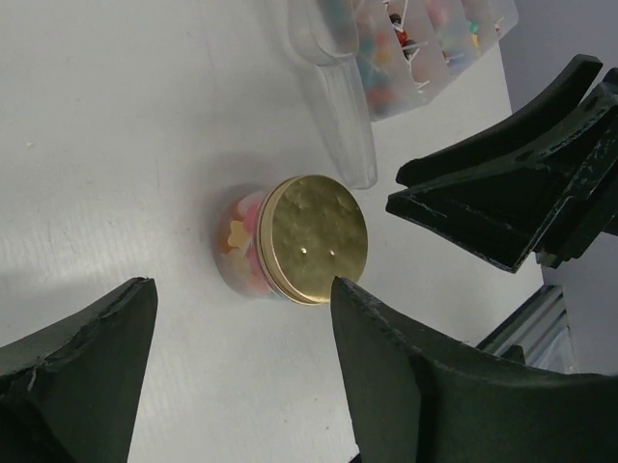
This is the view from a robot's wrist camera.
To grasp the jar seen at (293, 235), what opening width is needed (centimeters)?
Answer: 10.5
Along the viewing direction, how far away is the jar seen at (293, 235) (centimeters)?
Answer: 25.4
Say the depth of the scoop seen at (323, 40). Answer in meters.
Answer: 0.380
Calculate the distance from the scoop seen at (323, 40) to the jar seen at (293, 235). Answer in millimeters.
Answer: 222
